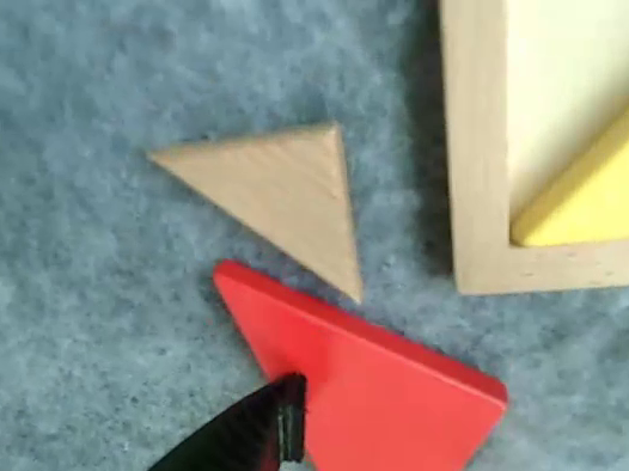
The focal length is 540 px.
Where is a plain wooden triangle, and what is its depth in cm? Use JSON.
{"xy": [273, 185], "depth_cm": 9.7}
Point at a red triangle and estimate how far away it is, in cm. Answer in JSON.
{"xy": [389, 420], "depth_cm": 11.9}
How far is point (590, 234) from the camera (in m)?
0.094
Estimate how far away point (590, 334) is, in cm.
11.3
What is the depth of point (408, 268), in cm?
11.1
